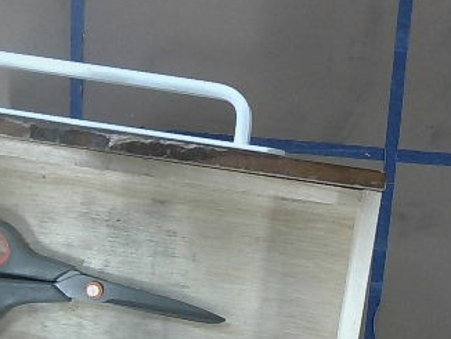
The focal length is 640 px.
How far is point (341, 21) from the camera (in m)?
0.472
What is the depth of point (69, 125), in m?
0.333
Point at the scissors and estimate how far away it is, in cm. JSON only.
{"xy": [0, 274], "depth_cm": 37.6}
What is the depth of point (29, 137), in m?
0.321
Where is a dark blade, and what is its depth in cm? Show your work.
Location: (80, 287)
Opposite edges: (57, 281), (221, 322)
Size in the image = √((221 − 57)² + (322 − 281)²) = 169 px
True size ≈ 9.9 cm
Distance = focal length × true size / size in the image = 640 × 9.9 / 169 = 37.5 cm
